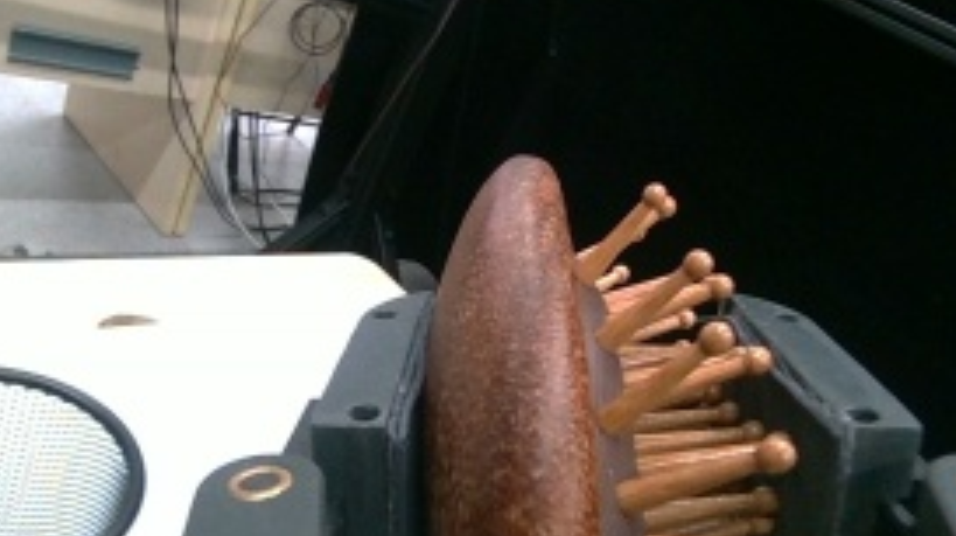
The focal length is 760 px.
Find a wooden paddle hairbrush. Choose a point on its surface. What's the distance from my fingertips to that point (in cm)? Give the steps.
Where the fingertips would meet: at (568, 355), depth ≈ 11.2 cm
Wooden paddle hairbrush: at (576, 520), depth ≈ 6.9 cm
Ahead = object depth − fingertip depth = 6.9 − 11.2 = -4.3 cm
Right of the fingertips ≈ -0.3 cm
Down from the fingertips ≈ 1.2 cm
Total distance = √(ahead² + right² + down²) = √((-4.3)² + (-0.3)² + 1.2²) = 4.5 cm
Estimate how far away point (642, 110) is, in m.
1.362
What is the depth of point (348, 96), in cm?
141.7
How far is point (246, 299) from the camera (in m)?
0.539
